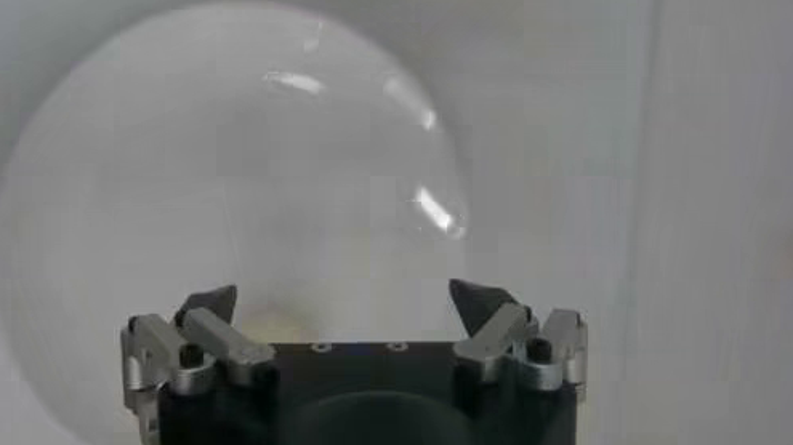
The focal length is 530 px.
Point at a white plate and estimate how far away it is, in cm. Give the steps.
Location: (128, 175)
Opposite edges: (1, 290), (442, 126)
Apparent span = sqrt((442 - 1)^2 + (290 - 126)^2) = 471 px
Real span: about 30.6 cm
Depth = focal length * real span / apparent span = 530 * 30.6 / 471 = 34.4 cm
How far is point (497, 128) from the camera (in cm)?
43.2
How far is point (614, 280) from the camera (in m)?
0.48
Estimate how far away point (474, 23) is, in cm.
42.0
